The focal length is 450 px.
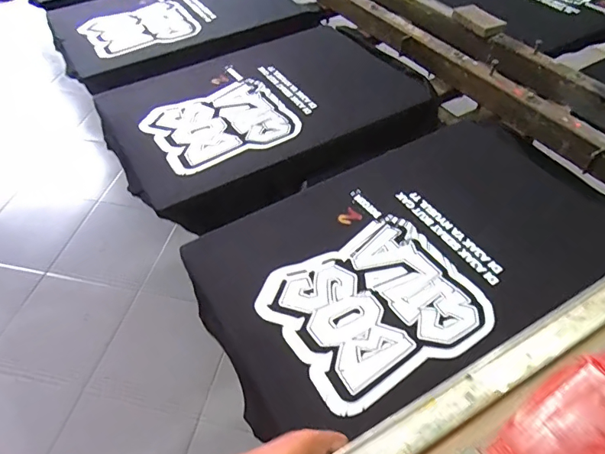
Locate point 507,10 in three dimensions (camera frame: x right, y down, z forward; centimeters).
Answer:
(55.8, -58.9, 123.8)

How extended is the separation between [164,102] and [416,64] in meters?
0.56

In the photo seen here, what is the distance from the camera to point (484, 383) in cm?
44.5

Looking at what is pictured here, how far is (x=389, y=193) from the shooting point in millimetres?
755

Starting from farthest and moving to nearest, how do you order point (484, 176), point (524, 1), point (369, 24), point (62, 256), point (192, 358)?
1. point (62, 256)
2. point (192, 358)
3. point (524, 1)
4. point (369, 24)
5. point (484, 176)

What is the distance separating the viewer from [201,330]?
5.067 ft

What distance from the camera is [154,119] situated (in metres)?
0.90

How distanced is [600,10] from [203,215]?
1130mm

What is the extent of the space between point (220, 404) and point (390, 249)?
1021 mm

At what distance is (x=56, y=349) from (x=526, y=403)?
5.264 ft

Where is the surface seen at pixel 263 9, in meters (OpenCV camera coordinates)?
(-0.106, -0.597, 1.250)

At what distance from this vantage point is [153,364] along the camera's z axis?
1512 mm

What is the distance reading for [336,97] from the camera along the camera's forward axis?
3.049ft

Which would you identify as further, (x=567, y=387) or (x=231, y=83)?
(x=231, y=83)

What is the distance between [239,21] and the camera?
47.43 inches

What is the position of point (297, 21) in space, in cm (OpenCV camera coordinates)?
(-1.3, -55.0, 121.5)

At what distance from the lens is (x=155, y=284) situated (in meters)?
1.69

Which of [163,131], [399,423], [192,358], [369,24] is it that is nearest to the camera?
[399,423]

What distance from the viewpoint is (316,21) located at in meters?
1.22

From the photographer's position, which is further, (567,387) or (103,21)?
(103,21)

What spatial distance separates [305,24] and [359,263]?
0.80 metres

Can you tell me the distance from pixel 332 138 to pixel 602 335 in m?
0.54

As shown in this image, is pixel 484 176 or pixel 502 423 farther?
pixel 484 176
